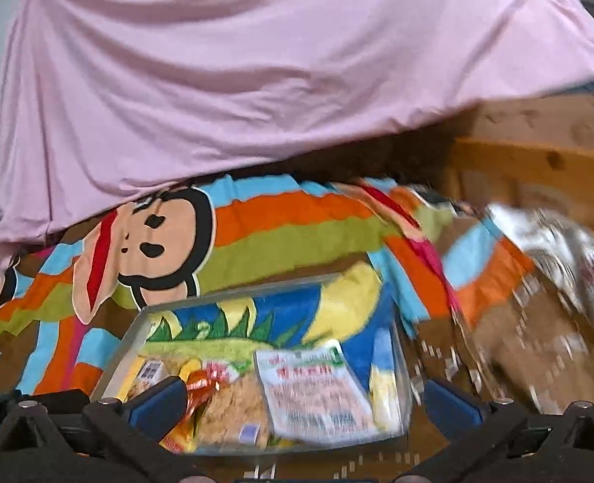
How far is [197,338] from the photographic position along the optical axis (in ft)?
1.587

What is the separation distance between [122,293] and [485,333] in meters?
0.528

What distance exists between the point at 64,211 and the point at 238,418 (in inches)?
29.48

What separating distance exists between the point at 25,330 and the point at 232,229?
41.7 cm

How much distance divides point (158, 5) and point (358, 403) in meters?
0.882

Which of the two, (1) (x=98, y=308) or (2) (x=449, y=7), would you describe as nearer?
(1) (x=98, y=308)

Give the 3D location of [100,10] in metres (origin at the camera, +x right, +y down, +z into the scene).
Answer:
(-0.510, -0.628, 0.725)

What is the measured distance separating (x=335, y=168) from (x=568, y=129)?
502 millimetres

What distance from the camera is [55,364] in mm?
449

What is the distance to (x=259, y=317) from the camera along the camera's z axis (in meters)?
0.489

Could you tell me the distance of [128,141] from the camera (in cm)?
77.7

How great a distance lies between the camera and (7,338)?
0.490 m

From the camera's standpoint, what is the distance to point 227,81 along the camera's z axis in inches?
26.85

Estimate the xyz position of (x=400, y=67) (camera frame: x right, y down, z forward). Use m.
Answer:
(0.185, -0.325, 0.605)

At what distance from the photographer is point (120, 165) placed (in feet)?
2.502

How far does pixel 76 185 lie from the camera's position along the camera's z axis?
796mm

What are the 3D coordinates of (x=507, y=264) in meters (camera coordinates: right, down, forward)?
(0.231, 0.019, 0.358)

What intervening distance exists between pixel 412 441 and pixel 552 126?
1.440ft

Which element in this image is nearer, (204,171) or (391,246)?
(391,246)

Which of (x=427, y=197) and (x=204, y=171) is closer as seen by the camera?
(x=427, y=197)

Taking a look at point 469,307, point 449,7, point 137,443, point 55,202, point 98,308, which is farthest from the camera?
point 55,202

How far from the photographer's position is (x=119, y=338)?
1.581 feet

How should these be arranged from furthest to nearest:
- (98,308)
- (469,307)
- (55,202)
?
(55,202) > (98,308) > (469,307)
